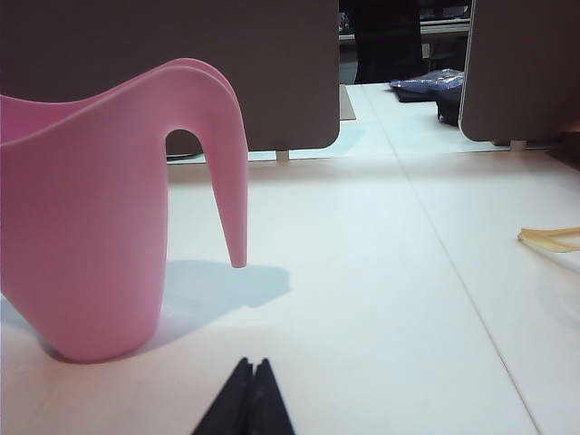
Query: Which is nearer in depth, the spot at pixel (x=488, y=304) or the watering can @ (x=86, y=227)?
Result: the watering can @ (x=86, y=227)
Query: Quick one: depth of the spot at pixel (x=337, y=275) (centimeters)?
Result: 42 centimeters
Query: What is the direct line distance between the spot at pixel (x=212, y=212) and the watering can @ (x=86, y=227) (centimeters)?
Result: 30 centimeters
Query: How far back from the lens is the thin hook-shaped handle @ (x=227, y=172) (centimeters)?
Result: 30 centimeters
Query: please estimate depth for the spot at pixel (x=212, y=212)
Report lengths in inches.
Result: 22 inches
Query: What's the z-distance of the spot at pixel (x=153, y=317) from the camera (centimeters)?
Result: 35 centimeters
